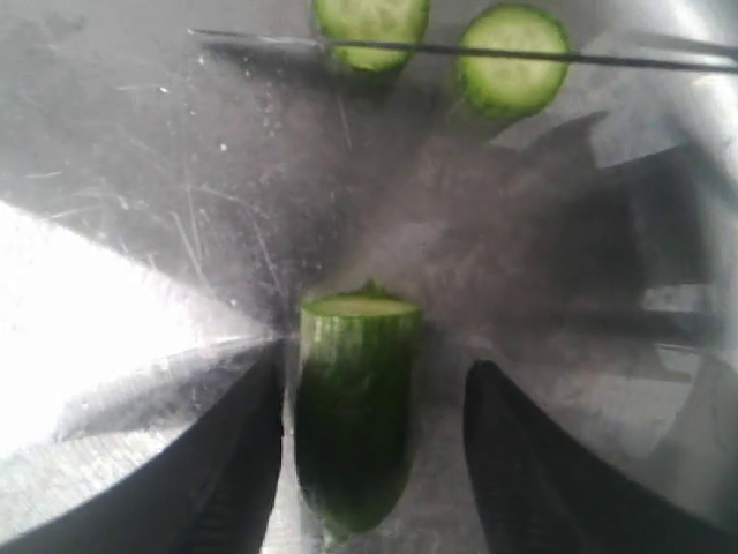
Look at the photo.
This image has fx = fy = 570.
To push the knife near (226,35) closer to the vegetable near (362,20), which way in the camera image should the gripper shove it, left or right? right
If the robot clears objects from left to right in the image, which does it pick first, the vegetable near (362,20) or the knife near (226,35)? the knife
